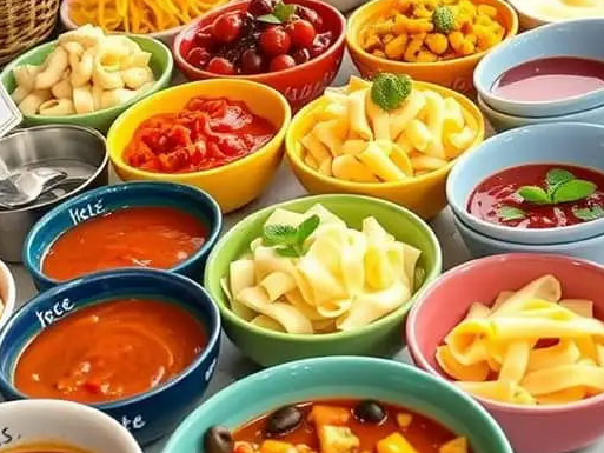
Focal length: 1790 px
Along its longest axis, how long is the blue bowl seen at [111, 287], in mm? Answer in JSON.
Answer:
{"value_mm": 150}
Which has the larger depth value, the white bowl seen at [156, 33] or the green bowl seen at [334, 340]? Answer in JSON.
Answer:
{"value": "white bowl"}
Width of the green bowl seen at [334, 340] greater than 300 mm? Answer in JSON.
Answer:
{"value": false}
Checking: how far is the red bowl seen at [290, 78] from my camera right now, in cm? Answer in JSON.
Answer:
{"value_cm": 152}
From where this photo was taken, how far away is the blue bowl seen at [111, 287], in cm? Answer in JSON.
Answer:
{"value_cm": 129}
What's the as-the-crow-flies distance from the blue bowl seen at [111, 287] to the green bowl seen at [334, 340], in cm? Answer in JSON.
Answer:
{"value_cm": 18}
